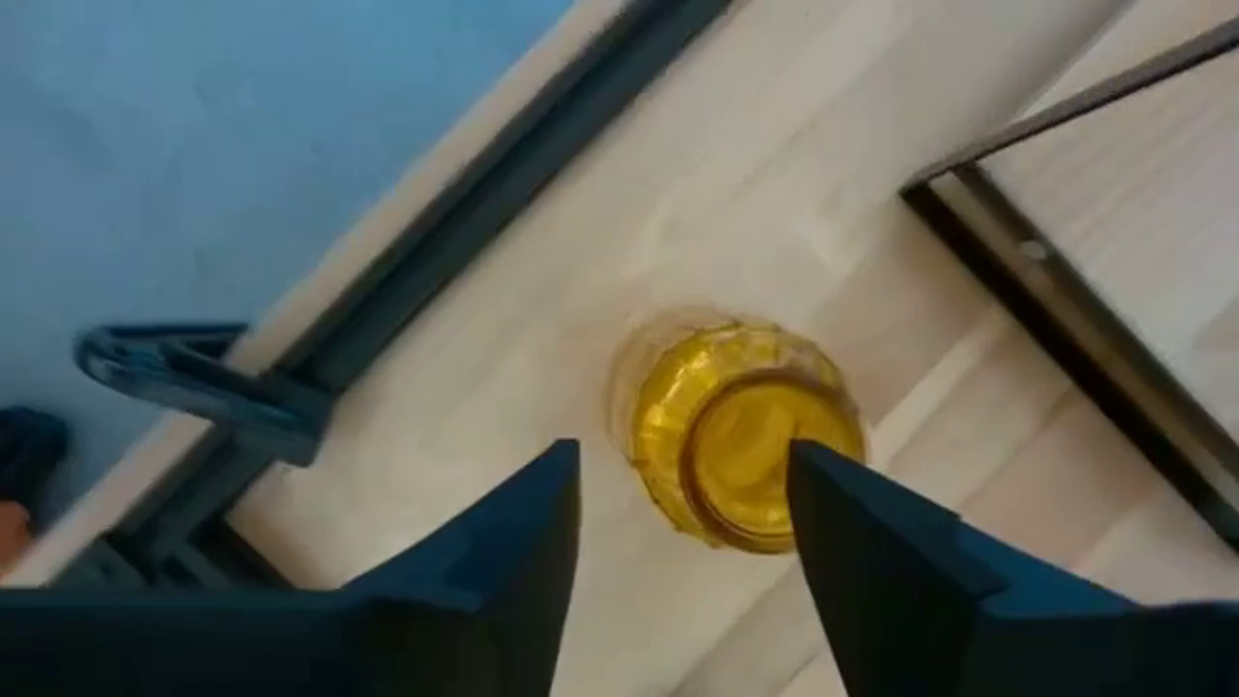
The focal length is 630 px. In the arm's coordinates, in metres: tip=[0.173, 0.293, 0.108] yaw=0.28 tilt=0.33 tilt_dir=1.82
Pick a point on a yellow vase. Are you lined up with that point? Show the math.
Yellow vase: at (725, 384)
Going straight down, the gripper lands at: (678, 456)
Gap right in the image ~ 0.009 m
Gap up in the image ~ 0.013 m
Image right, in the arm's axes = (cos(yaw), sin(yaw)) = (cos(0.28), sin(0.28)) = (0.961, 0.276)
Image up, in the arm's axes = (-sin(yaw), cos(yaw)) = (-0.276, 0.961)
Move = gap right * image right + gap up * image up = 0.009 * (0.961, 0.276) + 0.013 * (-0.276, 0.961) = (0.005, 0.015) m
New position = tip + move = (0.173, 0.293) + (0.005, 0.015) = (0.178, 0.308) m
Length of the move = sqrt(0.005**2 + 0.015**2) = 0.016 m
Lined up (within 0.02 m)? 0.016 < 0.02, so yes
